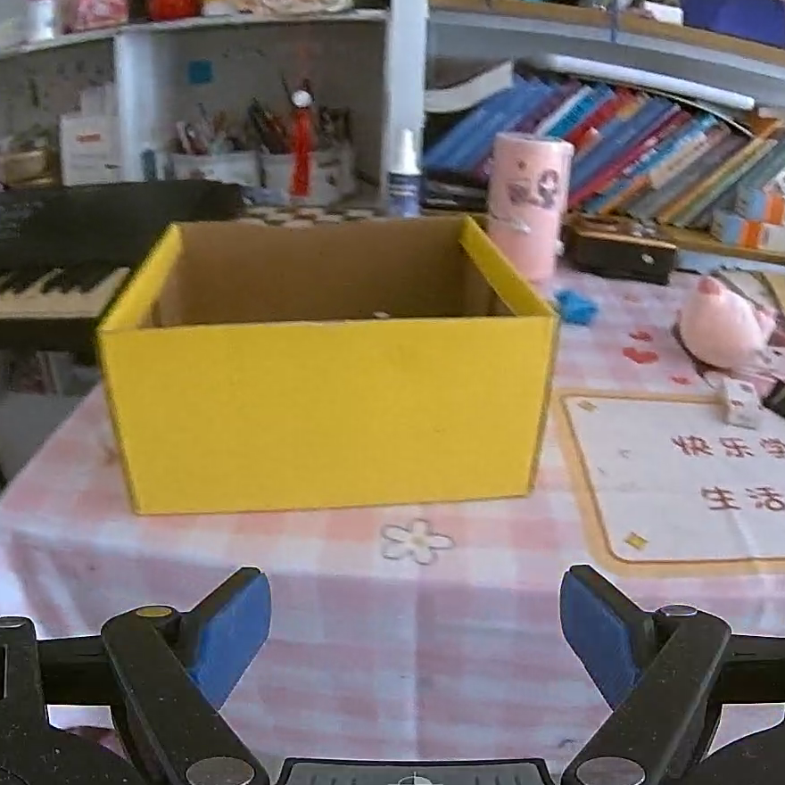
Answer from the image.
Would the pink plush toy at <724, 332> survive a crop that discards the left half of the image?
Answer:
yes
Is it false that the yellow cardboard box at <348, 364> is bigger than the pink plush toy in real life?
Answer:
no
